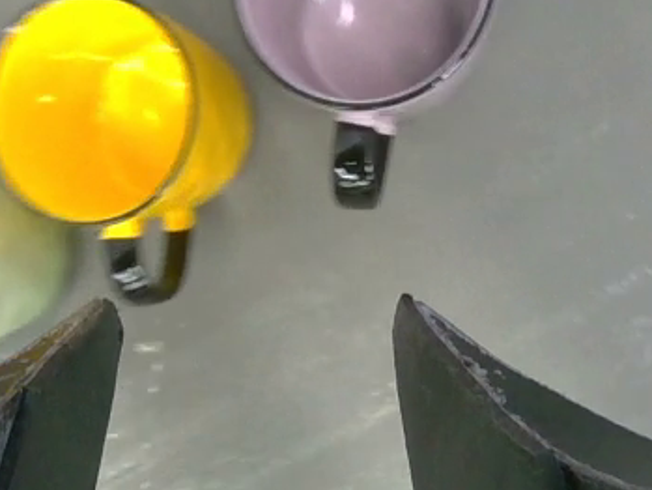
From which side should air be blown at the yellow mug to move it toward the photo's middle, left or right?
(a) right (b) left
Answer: b
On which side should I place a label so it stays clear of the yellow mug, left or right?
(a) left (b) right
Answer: b
